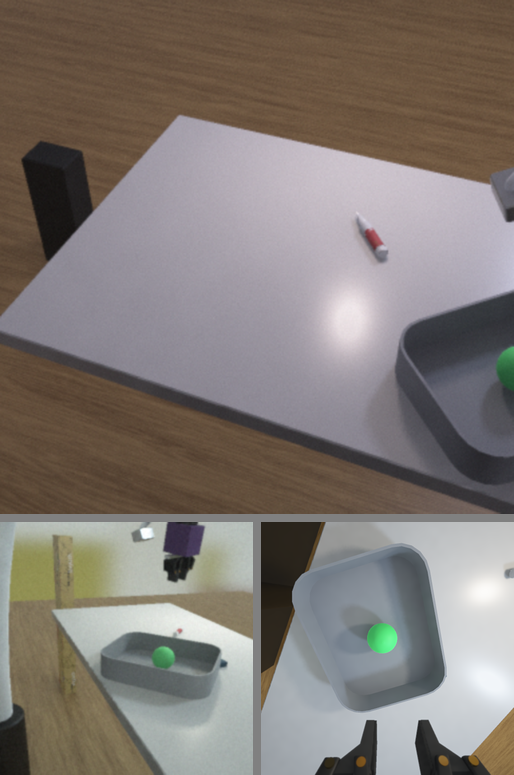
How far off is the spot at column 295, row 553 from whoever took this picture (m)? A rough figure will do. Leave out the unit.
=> 0.79
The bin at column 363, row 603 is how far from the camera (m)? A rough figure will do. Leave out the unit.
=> 0.29
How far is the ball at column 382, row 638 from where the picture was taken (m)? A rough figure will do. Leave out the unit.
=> 0.25
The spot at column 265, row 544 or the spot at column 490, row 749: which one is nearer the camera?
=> spot at column 265, row 544
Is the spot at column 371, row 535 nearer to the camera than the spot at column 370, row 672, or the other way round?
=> spot at column 371, row 535
